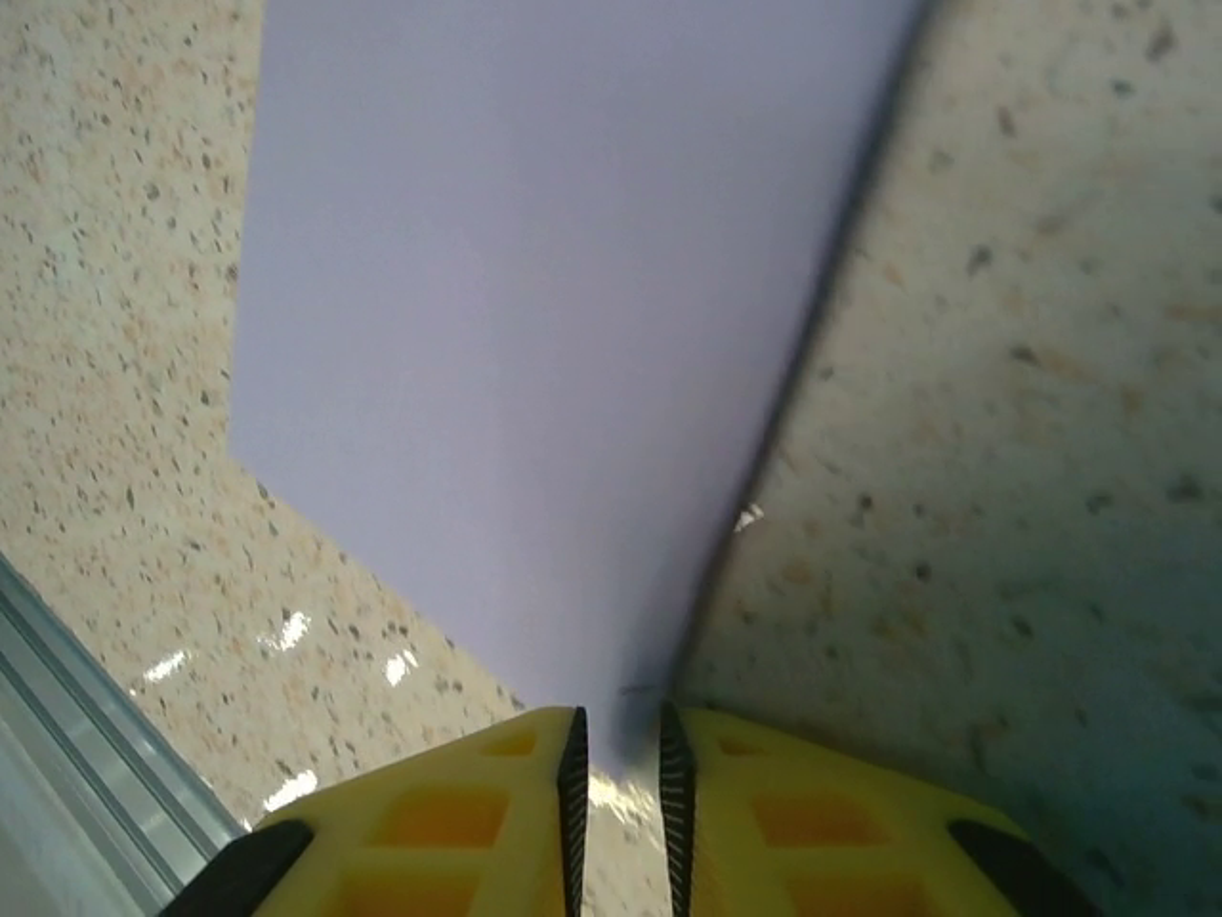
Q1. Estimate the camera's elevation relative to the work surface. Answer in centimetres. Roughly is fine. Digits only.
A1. 7

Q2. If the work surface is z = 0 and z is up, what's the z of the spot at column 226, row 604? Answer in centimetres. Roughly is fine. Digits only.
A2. 0

